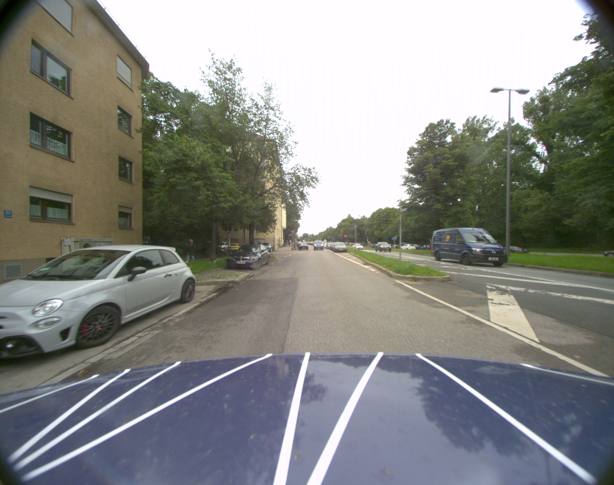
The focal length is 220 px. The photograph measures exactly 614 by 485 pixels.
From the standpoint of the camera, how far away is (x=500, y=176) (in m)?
39.6

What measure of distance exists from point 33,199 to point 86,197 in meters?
2.05

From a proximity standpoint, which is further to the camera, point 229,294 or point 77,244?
point 77,244

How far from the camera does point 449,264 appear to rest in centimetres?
1439

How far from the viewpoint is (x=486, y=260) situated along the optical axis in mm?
13023

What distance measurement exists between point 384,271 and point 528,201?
41.7 meters

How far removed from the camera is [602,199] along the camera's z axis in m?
26.5

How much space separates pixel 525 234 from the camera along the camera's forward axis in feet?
134

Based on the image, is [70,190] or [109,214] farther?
[109,214]

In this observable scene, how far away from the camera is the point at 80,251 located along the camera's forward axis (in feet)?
30.7

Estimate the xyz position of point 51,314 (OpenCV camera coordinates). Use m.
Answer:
(-3.36, 0.90, 2.82)

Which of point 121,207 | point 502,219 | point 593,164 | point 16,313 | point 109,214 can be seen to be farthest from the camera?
point 502,219

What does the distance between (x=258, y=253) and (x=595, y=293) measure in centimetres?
1363

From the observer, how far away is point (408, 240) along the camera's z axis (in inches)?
3125

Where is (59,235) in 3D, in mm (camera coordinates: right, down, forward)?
(-10400, -395, 9014)

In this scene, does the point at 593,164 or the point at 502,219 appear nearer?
the point at 593,164

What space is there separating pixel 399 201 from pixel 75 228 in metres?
31.8

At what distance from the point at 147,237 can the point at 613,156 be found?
1339 inches

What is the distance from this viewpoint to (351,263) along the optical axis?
1515 centimetres

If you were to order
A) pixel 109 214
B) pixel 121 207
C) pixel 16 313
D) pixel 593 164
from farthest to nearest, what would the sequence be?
1. pixel 593 164
2. pixel 121 207
3. pixel 109 214
4. pixel 16 313

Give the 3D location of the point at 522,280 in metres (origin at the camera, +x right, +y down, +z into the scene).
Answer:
(8.26, 1.37, 8.31)

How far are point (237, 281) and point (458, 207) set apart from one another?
2622 cm

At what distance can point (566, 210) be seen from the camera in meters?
32.9
